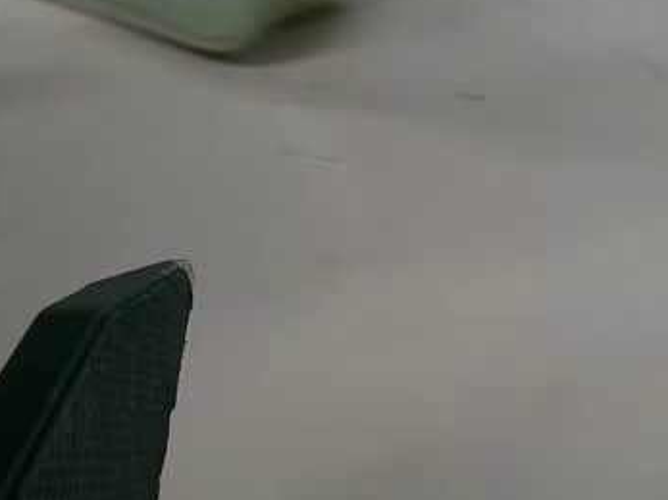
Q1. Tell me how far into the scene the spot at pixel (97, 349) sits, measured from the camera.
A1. Somewhere near 0.073 metres.

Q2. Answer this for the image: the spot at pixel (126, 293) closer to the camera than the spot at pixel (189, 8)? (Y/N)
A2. Y

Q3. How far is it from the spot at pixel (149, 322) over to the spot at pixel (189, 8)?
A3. Around 0.265 metres, point to point.

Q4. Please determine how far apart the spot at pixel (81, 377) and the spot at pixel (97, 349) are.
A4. Close to 0.004 metres.

